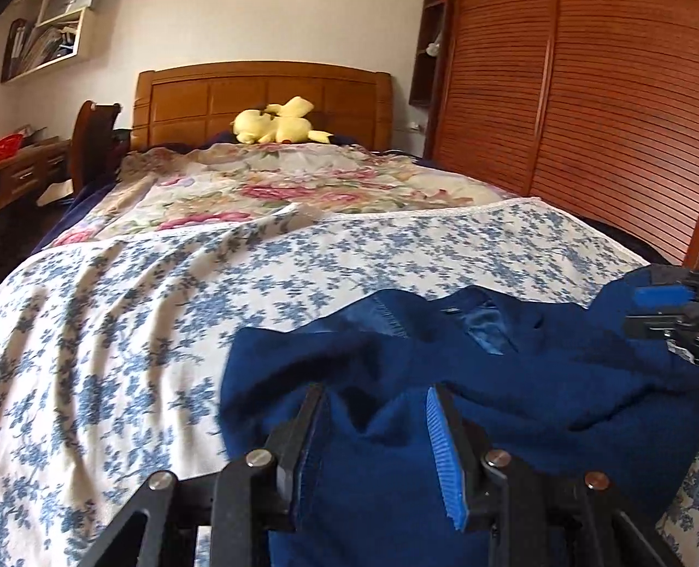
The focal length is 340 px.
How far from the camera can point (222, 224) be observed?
60.9 cm

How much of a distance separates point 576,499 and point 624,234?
92.7 centimetres

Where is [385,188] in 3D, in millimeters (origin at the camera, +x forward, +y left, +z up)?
(1028, -108, 302)

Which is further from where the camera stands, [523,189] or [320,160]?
[320,160]

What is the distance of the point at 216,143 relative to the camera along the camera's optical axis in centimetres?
135.1

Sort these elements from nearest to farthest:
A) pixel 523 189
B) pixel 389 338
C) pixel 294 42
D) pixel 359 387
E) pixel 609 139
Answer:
pixel 359 387
pixel 389 338
pixel 609 139
pixel 523 189
pixel 294 42

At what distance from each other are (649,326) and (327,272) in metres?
0.402

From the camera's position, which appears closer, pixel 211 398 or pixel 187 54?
pixel 211 398

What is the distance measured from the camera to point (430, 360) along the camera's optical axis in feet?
0.881

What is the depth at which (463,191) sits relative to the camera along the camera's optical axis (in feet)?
3.112

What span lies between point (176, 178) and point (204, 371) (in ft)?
3.355

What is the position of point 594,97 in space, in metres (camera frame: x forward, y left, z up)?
(0.740, -0.760, 0.626)

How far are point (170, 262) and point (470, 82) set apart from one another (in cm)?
150.8

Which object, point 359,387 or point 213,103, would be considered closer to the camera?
point 359,387

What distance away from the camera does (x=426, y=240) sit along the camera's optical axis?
2.060 ft

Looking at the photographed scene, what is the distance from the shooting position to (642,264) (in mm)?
545

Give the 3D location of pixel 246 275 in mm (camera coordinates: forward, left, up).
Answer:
(463, 146, 13)

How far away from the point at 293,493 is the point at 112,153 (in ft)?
5.233

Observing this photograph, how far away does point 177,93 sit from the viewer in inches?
53.65

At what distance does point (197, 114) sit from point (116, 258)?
132.5cm

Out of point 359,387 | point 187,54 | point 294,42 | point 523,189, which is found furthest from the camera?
point 294,42

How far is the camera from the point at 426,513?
156mm

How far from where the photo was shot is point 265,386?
23.1cm
